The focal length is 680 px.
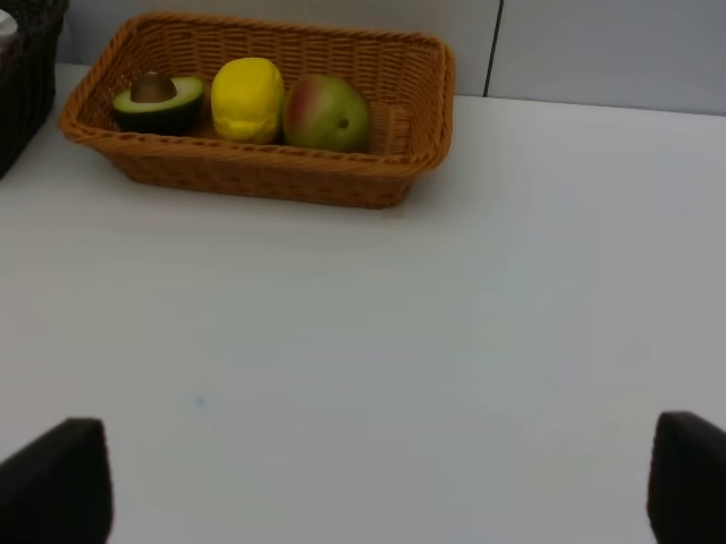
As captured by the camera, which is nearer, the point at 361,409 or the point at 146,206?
the point at 361,409

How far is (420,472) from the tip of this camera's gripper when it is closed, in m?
0.270

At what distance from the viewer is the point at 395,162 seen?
47.8cm

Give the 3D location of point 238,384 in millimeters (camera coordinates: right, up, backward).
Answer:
(-74, -66, -416)

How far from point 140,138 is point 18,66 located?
0.391 feet

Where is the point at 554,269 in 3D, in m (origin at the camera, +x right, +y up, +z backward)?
(0.138, 0.005, -0.490)

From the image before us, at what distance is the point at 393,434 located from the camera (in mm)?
393

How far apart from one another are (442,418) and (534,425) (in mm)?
53

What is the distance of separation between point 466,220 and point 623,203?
12.7 centimetres

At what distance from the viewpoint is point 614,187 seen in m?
0.557

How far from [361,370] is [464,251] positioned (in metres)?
0.133

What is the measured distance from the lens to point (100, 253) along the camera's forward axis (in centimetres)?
49.5

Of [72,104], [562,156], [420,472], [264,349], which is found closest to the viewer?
[420,472]

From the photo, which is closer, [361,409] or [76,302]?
[361,409]

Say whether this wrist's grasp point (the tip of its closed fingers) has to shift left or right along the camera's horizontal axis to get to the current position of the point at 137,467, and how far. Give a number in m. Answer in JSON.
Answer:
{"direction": "left", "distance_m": 0.126}

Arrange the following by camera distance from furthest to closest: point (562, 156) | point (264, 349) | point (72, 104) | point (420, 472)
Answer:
point (562, 156), point (72, 104), point (264, 349), point (420, 472)

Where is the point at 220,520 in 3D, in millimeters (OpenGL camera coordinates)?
(-72, -126, -355)

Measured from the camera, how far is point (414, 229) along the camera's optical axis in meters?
0.519

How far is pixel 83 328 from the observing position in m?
0.446

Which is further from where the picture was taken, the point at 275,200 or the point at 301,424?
the point at 275,200

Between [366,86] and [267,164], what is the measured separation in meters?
0.184

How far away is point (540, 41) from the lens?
1.988ft

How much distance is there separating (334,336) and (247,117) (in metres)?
0.185

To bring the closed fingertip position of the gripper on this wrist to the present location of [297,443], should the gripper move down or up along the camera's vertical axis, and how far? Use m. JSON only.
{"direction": "down", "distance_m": 0.064}

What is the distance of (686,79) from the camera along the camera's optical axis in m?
0.615

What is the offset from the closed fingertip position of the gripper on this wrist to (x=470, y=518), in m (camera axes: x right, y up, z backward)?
(0.052, -0.096, -0.239)

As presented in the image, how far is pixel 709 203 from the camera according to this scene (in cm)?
54.5
